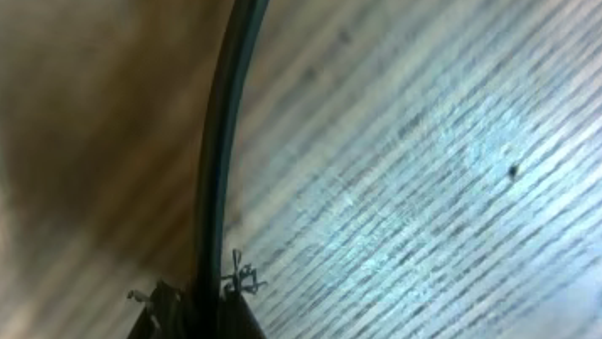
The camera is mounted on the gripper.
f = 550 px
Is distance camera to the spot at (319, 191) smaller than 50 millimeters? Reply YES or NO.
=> NO.
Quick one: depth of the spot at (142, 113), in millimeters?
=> 89
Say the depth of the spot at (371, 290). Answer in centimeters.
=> 11.2
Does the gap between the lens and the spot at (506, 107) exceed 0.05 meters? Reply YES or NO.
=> YES.
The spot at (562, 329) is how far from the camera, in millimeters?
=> 121
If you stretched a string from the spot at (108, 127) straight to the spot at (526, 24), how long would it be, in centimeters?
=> 7.0
